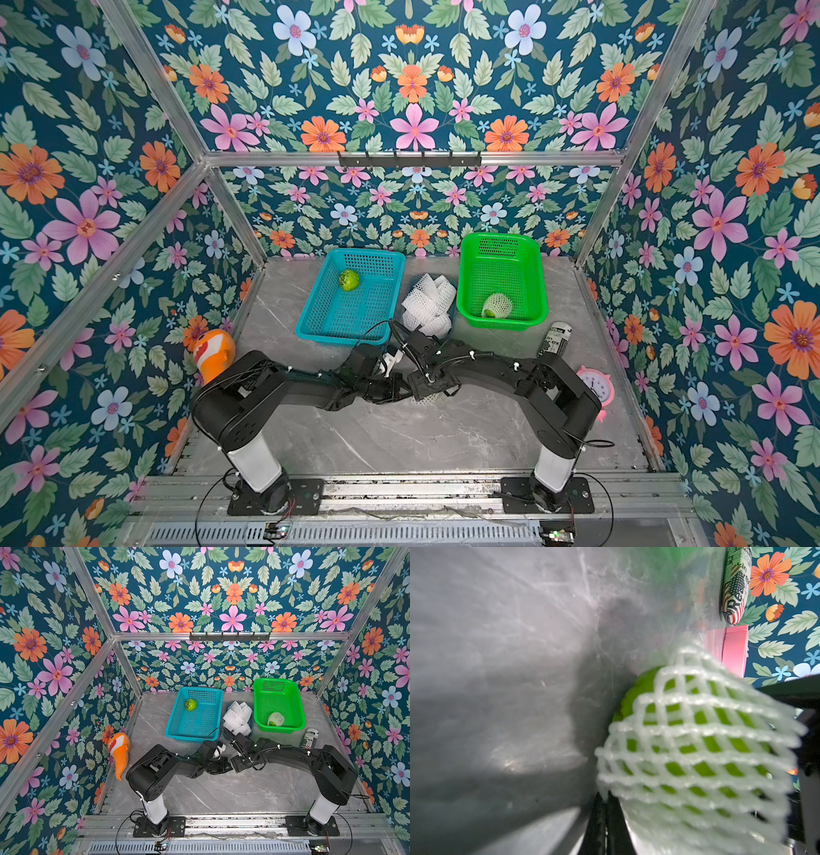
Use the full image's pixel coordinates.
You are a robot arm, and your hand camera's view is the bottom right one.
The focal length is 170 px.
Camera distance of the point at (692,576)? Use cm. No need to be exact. 19 cm
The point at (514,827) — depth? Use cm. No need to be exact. 6 cm
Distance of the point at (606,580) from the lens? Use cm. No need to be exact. 9 cm
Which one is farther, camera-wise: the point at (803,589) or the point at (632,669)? the point at (803,589)
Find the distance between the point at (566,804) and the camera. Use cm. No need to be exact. 8 cm
